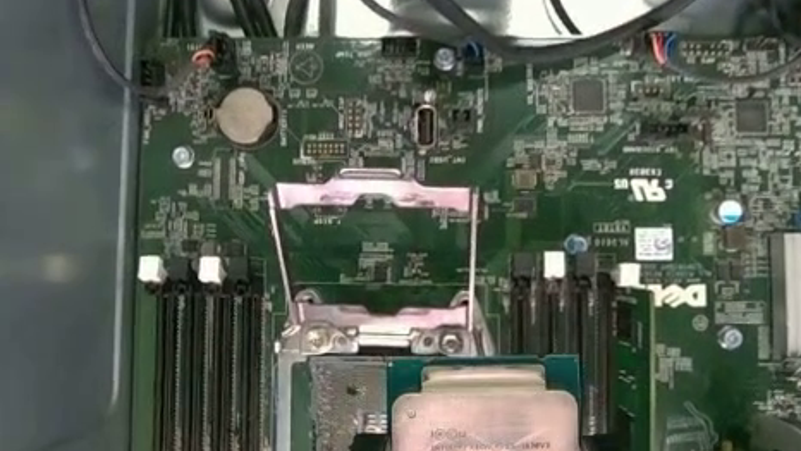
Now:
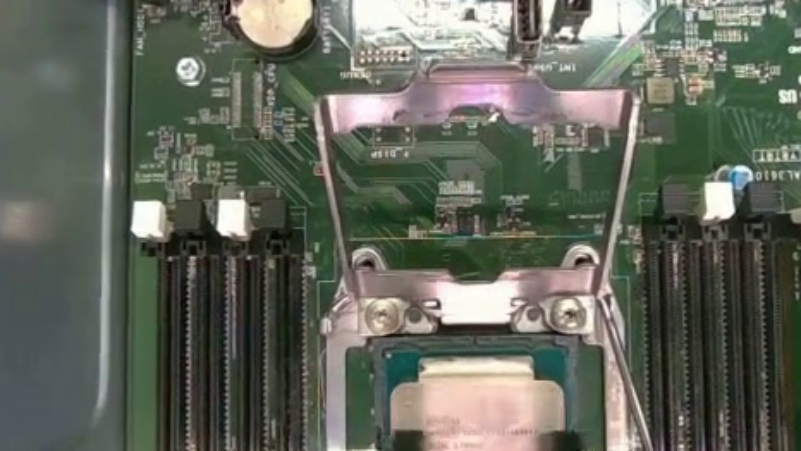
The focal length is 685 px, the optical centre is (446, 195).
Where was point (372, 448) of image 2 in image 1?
[309, 435]
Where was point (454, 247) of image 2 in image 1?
[372, 290]
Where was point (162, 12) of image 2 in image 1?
[163, 112]
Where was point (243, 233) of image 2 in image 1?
[217, 280]
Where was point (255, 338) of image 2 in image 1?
[226, 354]
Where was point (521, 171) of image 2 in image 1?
[423, 235]
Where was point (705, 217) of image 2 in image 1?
[545, 276]
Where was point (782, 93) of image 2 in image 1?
[617, 181]
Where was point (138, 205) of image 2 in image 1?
[142, 258]
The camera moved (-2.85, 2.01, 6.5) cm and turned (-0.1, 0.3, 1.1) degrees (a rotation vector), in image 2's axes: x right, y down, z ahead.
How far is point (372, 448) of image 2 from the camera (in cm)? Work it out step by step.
In image 1: (309, 435)
Lens distortion: small
Without the rotation = (309, 435) rotated by (0.1, -0.3, -1.1) degrees = (310, 437)
Parallax in x = 310 - 372 = -62 px
Pixels from centre = 310 - 446 = -136 px
Depth = (focal length · move right - pixels from centre · move ahead) / parallax = (685 · (-2.85) - (-136) · 6.5) / (-62) = (-1952.25 - (-884)) / (-62) = -1068.25 / (-62) = 17.2 cm
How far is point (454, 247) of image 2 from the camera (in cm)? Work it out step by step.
In image 1: (372, 290)
Lens distortion: small
Without the rotation = (372, 290) rotated by (0.1, -0.3, -1.1) degrees = (370, 290)
Parallax in x = 370 - 454 = -84 px
Pixels from centre = 370 - 446 = -76 px
Depth = (focal length · move right - pixels from centre · move ahead) / parallax = (685 · (-2.85) - (-76) · 6.5) / (-84) = (-1952.25 - (-494)) / (-84) = -1458.25 / (-84) = 17.4 cm
